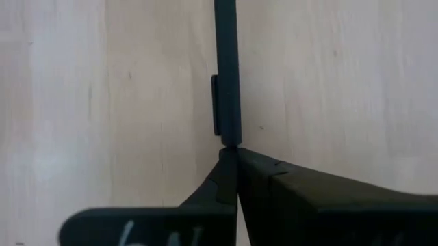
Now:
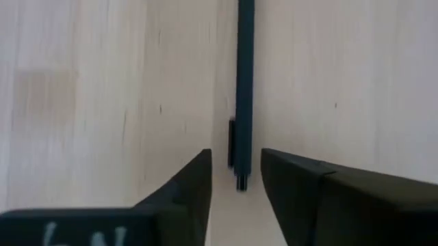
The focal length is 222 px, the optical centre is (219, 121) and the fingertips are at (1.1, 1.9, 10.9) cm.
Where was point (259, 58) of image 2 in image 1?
out of view
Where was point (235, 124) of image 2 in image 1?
[217, 80]
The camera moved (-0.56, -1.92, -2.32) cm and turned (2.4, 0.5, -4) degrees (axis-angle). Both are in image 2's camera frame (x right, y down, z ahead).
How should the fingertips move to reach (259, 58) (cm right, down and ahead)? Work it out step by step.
In image 1: out of view, so can't triangulate
Estimated depth ≈ 13.5 cm
Right of the camera = (x - centre x) * depth / focal length = (259 - 219) * 13.5 / 222 = 2.4 cm
Down from the camera = (y - centre y) * depth / focal length = (58 - 121) * 13.5 / 222 = -3.8 cm
Offset = (right, down, depth) - fingertips = (2.4, -3.8, 13.5) - (1.1, 1.9, 10.9) = (1.3, -5.7, 2.6) cm
Between the fingers? no
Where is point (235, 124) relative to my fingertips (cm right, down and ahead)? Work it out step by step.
In image 1: (217, 80)
Lens distortion: small
Corrected for the turn = (217, 80) rotated by (-2.4, -0.5, 4) degrees = (218, 89)
Shift in y = 89 - 124 = -35 px
Pixels from centre = 89 - 121 = -32 px
Depth = (focal length * move down - pixels from centre * move ahead) / shift = (222 * (-1.92) - (-32) * (-2.32)) / (-35) = (-426.24 - 74.24) / (-35) = -500.48 / (-35) = 14.3 cm
Right of the camera = (x - centre x) * depth / focal length = (235 - 219) * 14.3 / 222 = 1.0 cm
Down from the camera = (y - centre y) * depth / focal length = (124 - 121) * 14.3 / 222 = 0.2 cm
Offset = (right, down, depth) - fingertips = (1.0, 0.2, 14.3) - (1.1, 1.9, 10.9) = (-0.1, -1.7, 3.4) cm
Between the fingers? no
